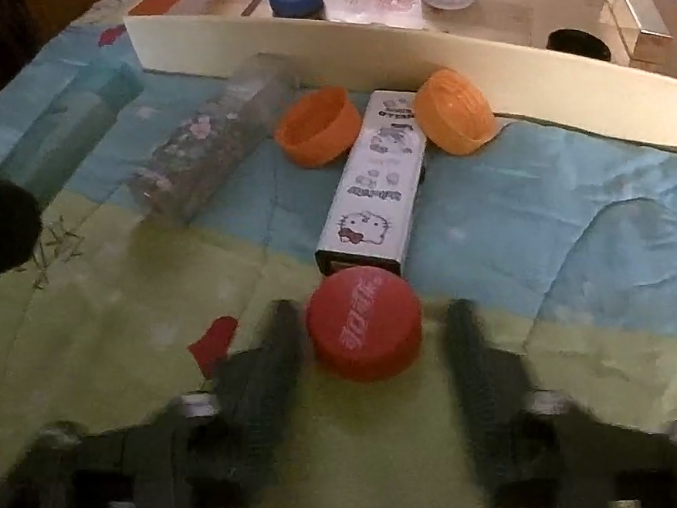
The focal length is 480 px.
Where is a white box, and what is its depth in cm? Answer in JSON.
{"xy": [374, 187], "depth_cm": 14.8}
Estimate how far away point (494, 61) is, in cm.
16.5
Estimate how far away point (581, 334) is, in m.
0.12
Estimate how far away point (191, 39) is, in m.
0.20
